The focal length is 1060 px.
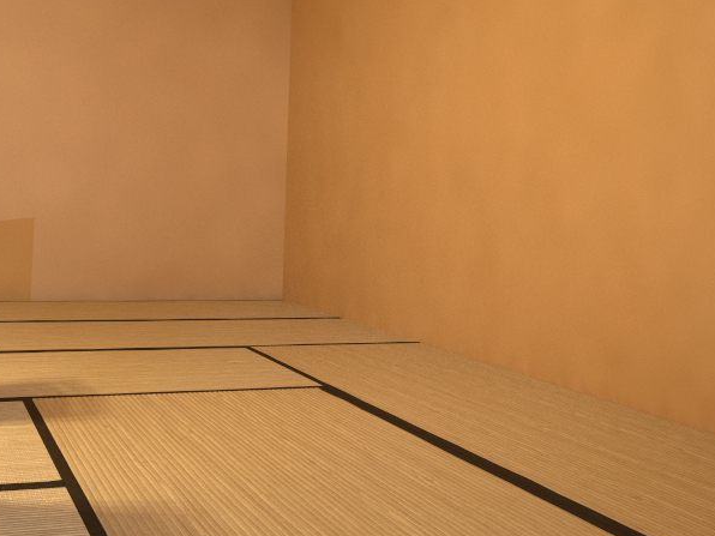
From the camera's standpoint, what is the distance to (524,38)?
13.1 ft

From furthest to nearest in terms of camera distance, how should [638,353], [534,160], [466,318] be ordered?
[466,318]
[534,160]
[638,353]

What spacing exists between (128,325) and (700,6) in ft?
10.0

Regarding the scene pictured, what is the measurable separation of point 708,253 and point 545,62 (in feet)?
3.65

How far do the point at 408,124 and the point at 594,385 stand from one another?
1804mm

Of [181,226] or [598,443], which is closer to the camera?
[598,443]

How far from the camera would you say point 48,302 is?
5962mm

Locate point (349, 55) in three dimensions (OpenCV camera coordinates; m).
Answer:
(-0.04, -1.13, 5.61)

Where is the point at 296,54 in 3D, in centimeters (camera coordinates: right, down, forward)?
(-37, -129, 639)

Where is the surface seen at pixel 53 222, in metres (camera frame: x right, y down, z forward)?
(-1.73, -0.26, 6.04)

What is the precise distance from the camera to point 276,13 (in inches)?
254

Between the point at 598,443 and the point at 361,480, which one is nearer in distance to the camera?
the point at 361,480

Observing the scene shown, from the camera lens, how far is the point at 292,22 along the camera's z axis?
6.48 metres

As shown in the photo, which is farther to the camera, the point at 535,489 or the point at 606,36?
the point at 606,36

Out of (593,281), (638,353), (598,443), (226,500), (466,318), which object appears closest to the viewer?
(226,500)

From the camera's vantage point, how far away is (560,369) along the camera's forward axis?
3779mm

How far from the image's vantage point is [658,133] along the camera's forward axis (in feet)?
10.8

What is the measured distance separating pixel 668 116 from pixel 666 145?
3.5 inches

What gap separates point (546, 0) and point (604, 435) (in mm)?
1696

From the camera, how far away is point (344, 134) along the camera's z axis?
18.6 ft

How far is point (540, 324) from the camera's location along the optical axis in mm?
3901

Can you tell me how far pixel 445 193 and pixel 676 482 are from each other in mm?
2285

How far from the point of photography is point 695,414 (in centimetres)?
314
